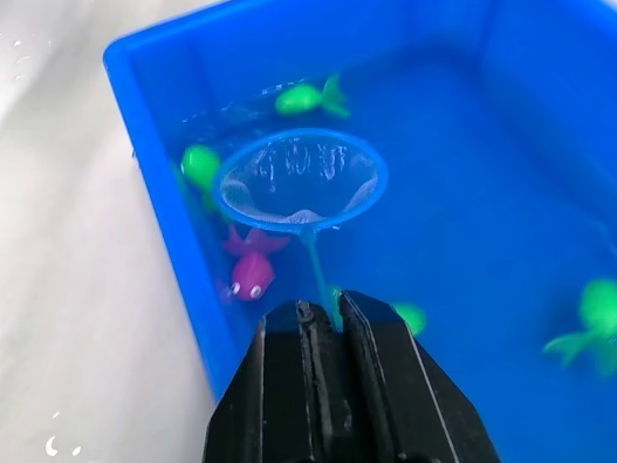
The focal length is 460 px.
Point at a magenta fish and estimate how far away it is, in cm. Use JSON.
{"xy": [252, 272], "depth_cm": 19.5}
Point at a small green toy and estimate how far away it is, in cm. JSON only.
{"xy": [303, 96], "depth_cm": 23.9}
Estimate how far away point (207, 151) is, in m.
0.23
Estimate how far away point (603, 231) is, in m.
0.19
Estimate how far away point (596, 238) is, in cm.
19.1
